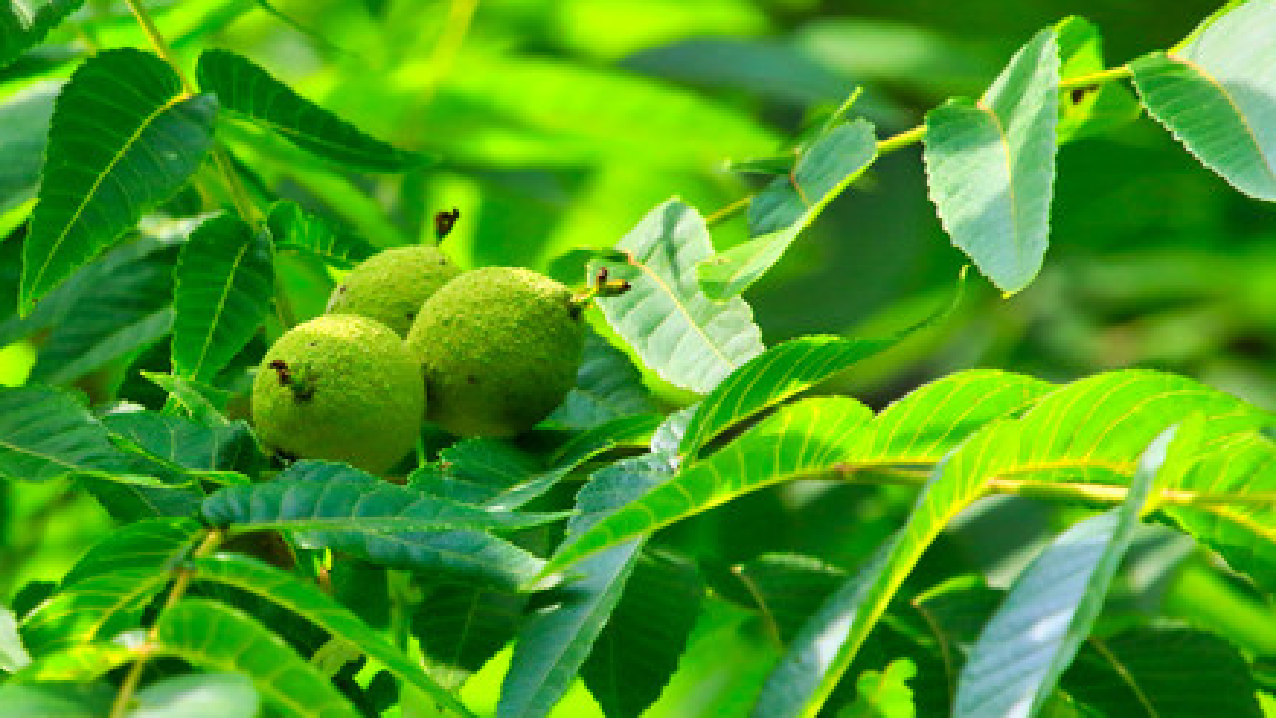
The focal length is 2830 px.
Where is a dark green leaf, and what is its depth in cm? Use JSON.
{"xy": [1001, 167], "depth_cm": 74.7}
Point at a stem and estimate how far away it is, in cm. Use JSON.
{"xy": [925, 129], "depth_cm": 78.6}
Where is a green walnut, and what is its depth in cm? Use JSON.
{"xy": [341, 393], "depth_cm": 76.5}
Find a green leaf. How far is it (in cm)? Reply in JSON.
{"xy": [1039, 649], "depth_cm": 61.2}
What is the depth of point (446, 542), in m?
0.701
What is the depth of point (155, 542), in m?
0.688
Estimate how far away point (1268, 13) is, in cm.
75.5
